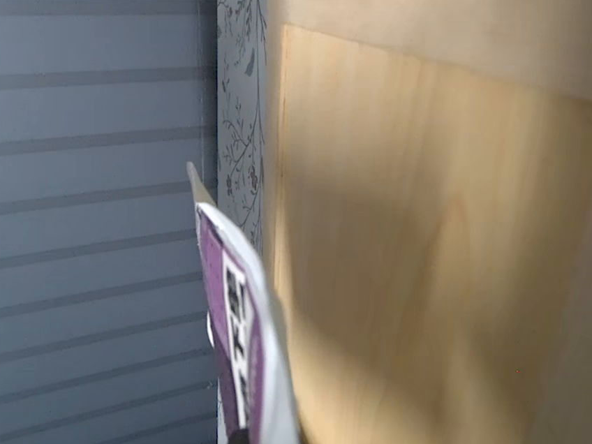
[request] For this image, determine the depth of pixel (89,287). Report lengths in metres. Round it. Return JSON.
[reply] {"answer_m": 0.52}
[request] In this photo, does pixel (48,307) lie less than 1 m from the point the shot was taken from? Return JSON.
[reply] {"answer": true}
[request] 0.07 m — is pixel (473,345) closer than that to the camera? Return JSON.
[reply] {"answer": false}
[request] In terms of depth, which comes first from the camera: pixel (128,334) or pixel (289,49)? Return JSON.
[reply] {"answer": "pixel (289,49)"}
[request] Check whether the distance from the camera to pixel (230,160) is below 0.65 m. Return JSON.
[reply] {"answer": true}
[request] I want to know how far pixel (185,338) is from the camera. Report lengths in metres. Round it. Return JSON.
[reply] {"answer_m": 0.61}
